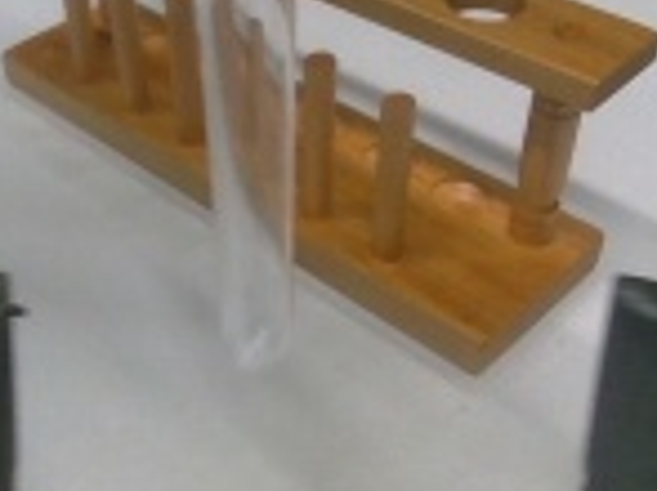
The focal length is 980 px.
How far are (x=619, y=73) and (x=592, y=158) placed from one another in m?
0.115

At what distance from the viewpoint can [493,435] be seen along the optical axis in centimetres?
27.8

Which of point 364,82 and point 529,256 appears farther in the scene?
point 364,82

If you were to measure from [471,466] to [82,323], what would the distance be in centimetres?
12.7

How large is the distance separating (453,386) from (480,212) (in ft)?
0.215

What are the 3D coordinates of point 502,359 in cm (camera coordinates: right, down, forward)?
(5.1, 3.5, 30.0)

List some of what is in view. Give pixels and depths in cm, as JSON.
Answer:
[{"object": "wooden tube rack", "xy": [426, 238], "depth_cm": 31.7}]

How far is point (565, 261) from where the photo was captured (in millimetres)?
311

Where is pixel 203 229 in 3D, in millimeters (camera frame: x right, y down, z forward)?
(-44, -5, 340)

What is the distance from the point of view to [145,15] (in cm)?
42.2

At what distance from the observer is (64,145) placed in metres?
0.376

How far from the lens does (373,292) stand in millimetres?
306

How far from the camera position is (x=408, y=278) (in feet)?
0.997

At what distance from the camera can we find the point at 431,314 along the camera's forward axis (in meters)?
0.294

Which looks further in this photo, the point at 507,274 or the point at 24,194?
the point at 24,194

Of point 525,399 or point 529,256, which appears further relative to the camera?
point 529,256

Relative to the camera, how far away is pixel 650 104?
1.329 ft

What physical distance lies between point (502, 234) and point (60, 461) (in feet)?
0.510
